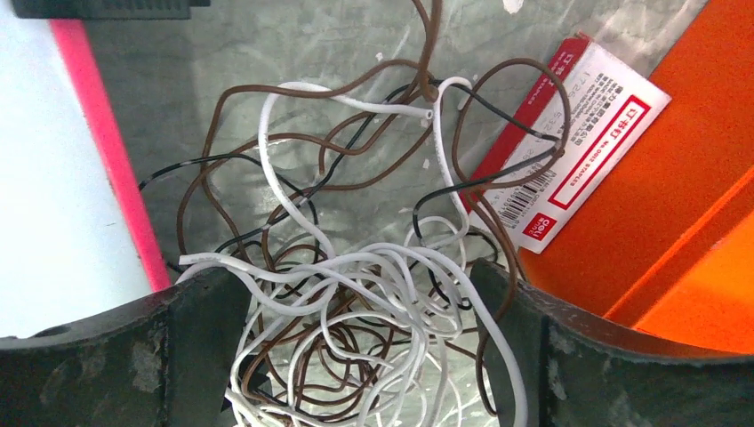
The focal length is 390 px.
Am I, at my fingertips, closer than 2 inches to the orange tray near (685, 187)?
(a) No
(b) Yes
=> a
